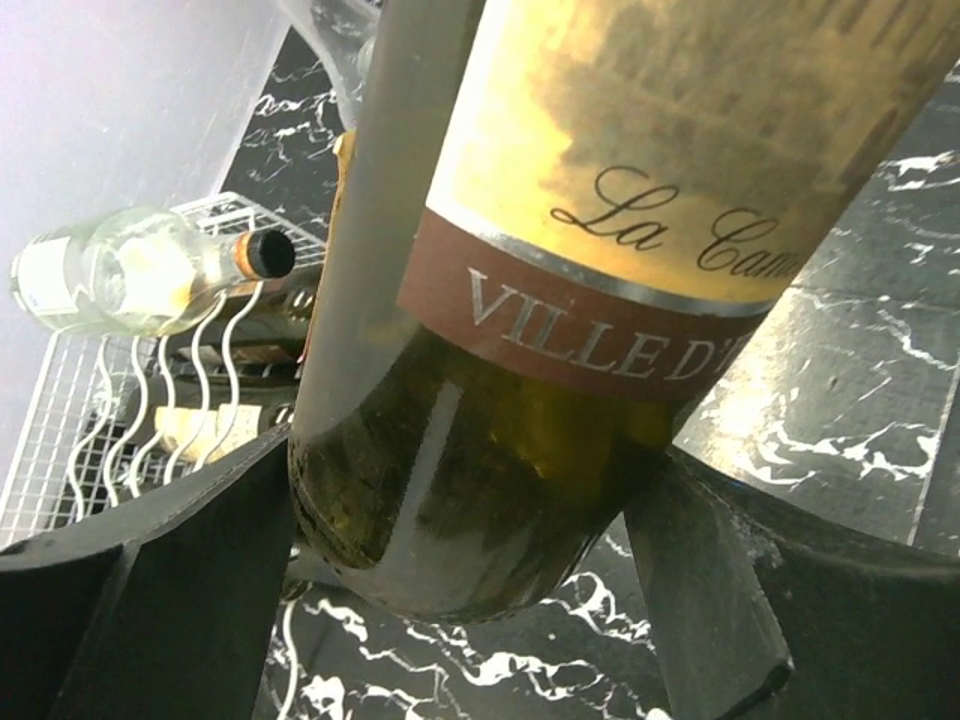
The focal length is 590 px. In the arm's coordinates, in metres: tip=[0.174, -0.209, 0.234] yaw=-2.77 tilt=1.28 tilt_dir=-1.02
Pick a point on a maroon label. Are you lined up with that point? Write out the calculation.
Maroon label: at (525, 318)
Spot straight below the gripper: (461, 436)
Error right in the picture ≈ 0.047 m
Error up in the picture ≈ -0.002 m
Picture right, in the arm's axes = (cos(yaw), sin(yaw)) = (cos(-2.77), sin(-2.77)) = (-0.932, -0.363)
Picture up, in the arm's axes = (-sin(yaw), cos(yaw)) = (0.363, -0.932)
Move = error right × picture right + error up × picture up = 0.047 × (-0.932, -0.363) + (-0.002) × (0.363, -0.932) = (-0.045, -0.015) m
New position = tip + move = (0.174, -0.209) + (-0.045, -0.015) = (0.129, -0.224) m
Distance to move = √((-0.045)² + (-0.015)²) = 0.047 m
Lined up (within 0.02 m)? 0.047 ≥ 0.02, so no
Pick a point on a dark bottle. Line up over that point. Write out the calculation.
Dark bottle: at (264, 398)
Spot straight below the gripper: (461, 436)
Error right in the picture ≈ -0.260 m
Error up in the picture ≈ 0.091 m
Picture right, in the arm's axes = (cos(yaw), sin(yaw)) = (cos(-2.77), sin(-2.77)) = (-0.932, -0.363)
Picture up, in the arm's axes = (-sin(yaw), cos(yaw)) = (0.363, -0.932)
Move = error right × picture right + error up × picture up = -0.260 × (-0.932, -0.363) + 0.091 × (0.363, -0.932) = (0.275, 0.010) m
New position = tip + move = (0.174, -0.209) + (0.275, 0.010) = (0.449, -0.199) m
Distance to move = √(0.275² + 0.010²) = 0.275 m
Lined up before the move (within 0.02 m)? 0.275 ≥ 0.02, so no
